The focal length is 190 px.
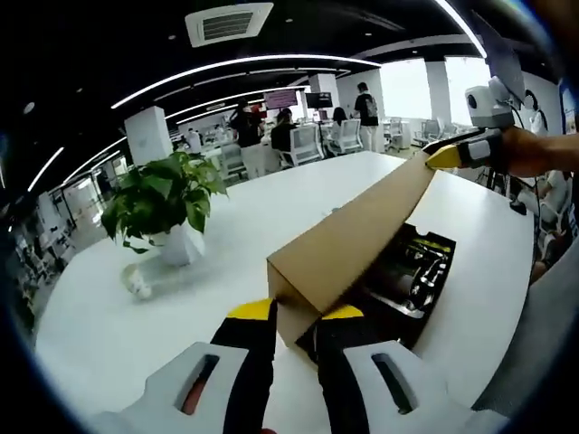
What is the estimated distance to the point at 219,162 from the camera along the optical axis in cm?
308.2

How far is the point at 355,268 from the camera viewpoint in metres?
0.095

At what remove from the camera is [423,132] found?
136.59 inches

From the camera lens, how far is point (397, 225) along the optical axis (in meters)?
0.120

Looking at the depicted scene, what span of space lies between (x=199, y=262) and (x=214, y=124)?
6.903 m

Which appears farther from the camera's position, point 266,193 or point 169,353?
point 266,193

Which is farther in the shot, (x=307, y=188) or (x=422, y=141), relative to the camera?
(x=422, y=141)

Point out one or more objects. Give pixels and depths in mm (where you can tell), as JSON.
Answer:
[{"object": "potted plant", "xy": [166, 203], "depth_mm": 358}, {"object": "white table", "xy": [136, 334]}, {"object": "cardboard lid", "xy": [348, 242], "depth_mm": 108}, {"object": "shoe box", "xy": [412, 289], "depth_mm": 226}]

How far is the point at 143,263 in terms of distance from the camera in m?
0.491

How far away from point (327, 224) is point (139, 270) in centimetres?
66.3

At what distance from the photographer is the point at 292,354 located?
0.236 meters

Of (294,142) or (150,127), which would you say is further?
(150,127)

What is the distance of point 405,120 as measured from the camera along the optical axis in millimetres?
4127

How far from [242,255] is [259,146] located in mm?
2602

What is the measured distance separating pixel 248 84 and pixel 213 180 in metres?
6.741

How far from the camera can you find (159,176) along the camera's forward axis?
0.315 metres

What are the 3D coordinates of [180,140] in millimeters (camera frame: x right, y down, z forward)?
(-3955, -2555, 5308)

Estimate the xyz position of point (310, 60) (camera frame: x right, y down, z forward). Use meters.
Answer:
(0.420, -4.515, 4.199)
